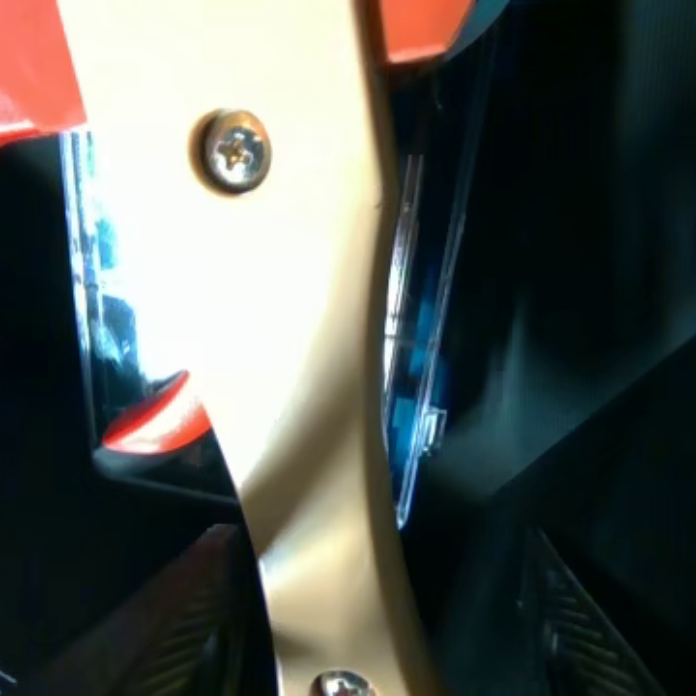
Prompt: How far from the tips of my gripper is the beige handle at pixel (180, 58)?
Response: About 74 millimeters.

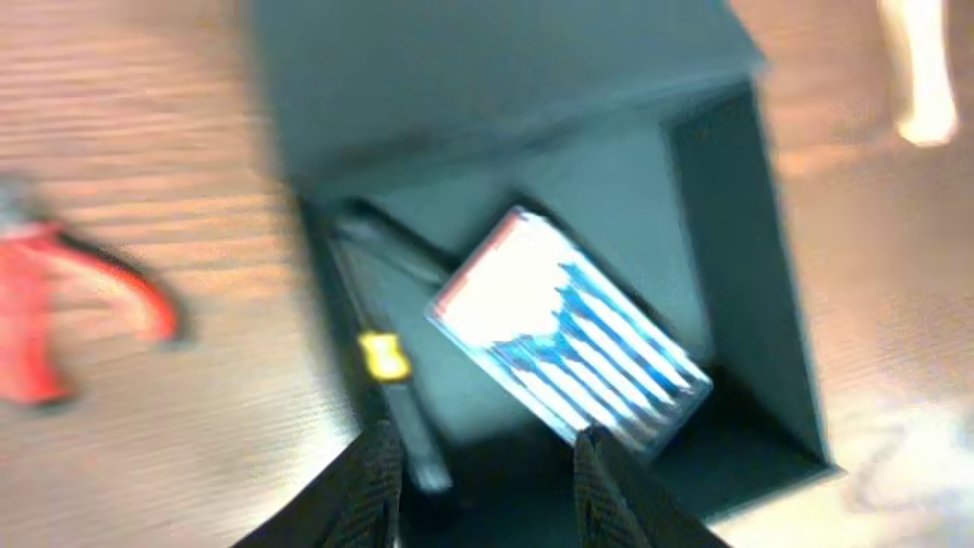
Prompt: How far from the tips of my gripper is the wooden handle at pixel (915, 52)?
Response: About 391 millimeters.

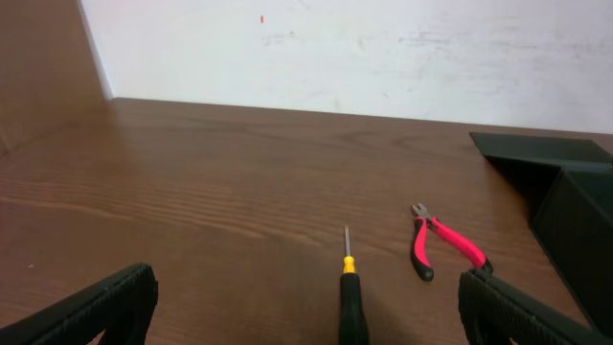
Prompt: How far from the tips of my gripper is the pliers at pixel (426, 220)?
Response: About 291 millimeters.

